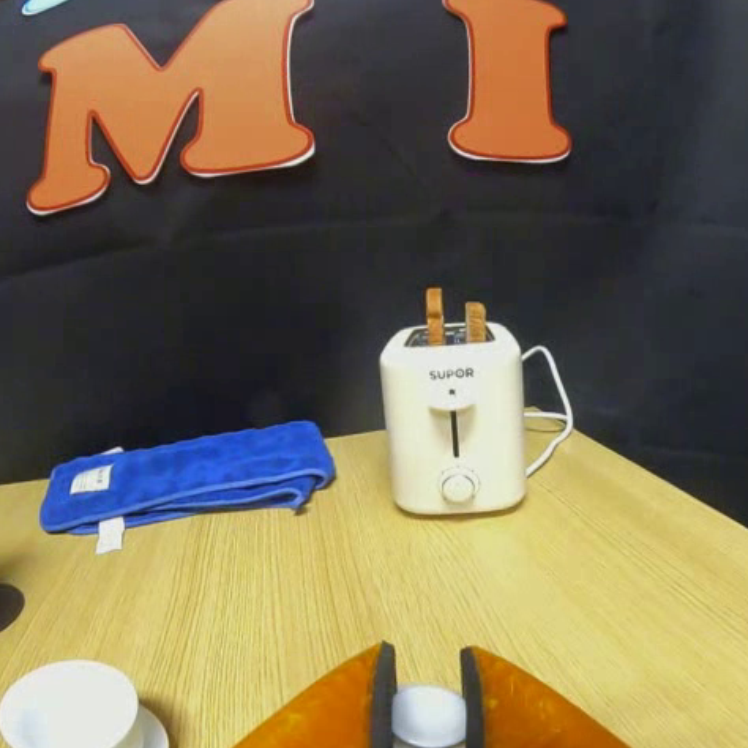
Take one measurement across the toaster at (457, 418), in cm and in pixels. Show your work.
Actual size ≈ 12.1 cm
Opposite edges: (385, 424), (522, 414)
Apparent size = √((522 − 385)² + (424 − 414)²) = 137 px
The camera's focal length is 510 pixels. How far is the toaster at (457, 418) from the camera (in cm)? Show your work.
Depth = focal length × actual size / apparent size = 510 × 12.1 / 137 = 45.0 cm
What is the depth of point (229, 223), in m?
0.542
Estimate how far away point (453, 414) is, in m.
0.426
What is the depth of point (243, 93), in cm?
46.4
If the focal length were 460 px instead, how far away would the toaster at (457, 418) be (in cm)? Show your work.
Depth = focal length × actual size / apparent size = 460 × 12.1 / 137 = 40.6 cm
